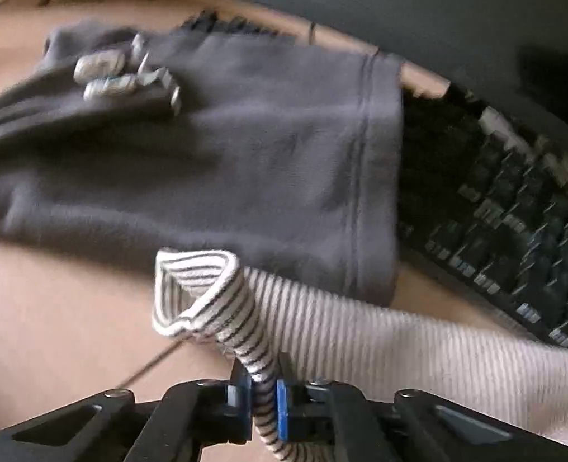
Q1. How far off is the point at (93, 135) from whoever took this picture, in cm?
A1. Roughly 24.5 centimeters.

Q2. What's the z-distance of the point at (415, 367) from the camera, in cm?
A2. Roughly 17.3 centimeters from the viewpoint.

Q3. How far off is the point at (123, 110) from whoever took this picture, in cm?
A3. I'd estimate 24.9 centimeters.

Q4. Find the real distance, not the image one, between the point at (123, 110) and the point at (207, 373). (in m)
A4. Around 0.176 meters.

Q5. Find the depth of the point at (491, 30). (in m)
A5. Around 0.253 meters.

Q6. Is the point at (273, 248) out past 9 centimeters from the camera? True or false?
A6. true

